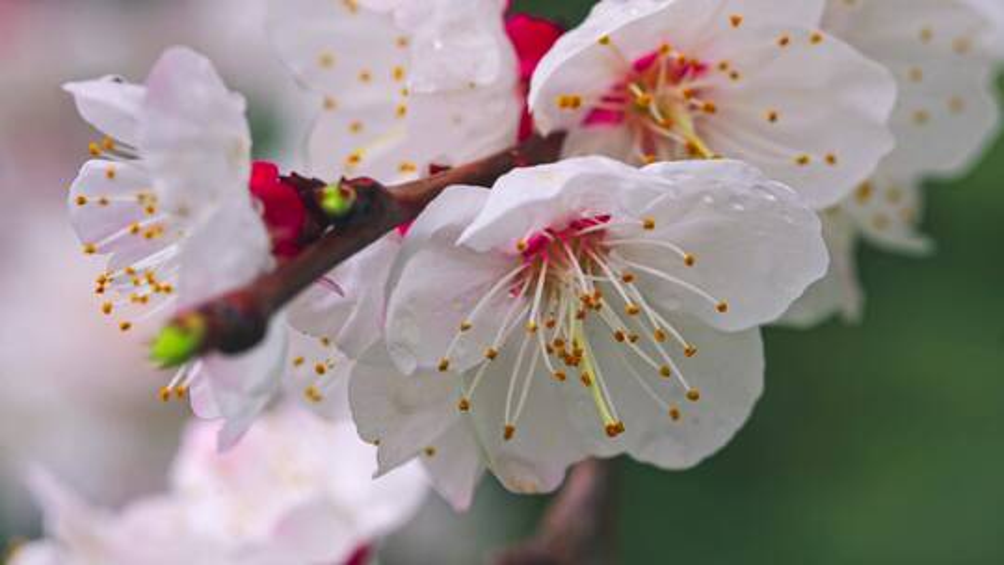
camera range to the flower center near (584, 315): 5.1 inches
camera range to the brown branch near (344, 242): 4.4 inches
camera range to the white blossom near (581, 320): 5.1 inches
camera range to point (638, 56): 5.4 inches
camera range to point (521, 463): 5.2 inches
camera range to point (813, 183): 5.4 inches
